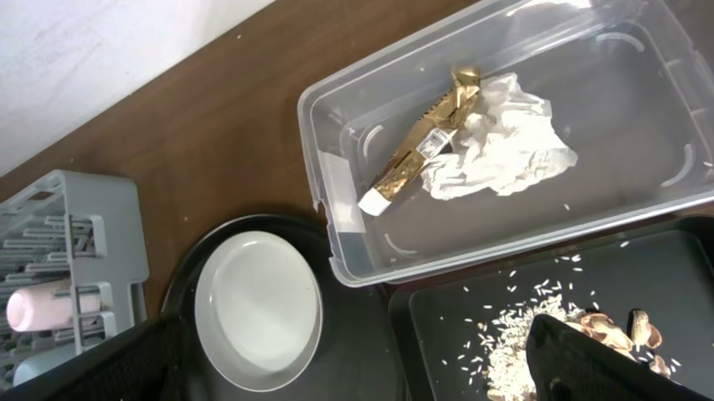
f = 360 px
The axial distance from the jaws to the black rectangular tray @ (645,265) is 18 centimeters.
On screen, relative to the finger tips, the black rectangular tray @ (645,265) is higher.
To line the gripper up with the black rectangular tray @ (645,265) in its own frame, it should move 24 centimeters to the right and 10 centimeters down.
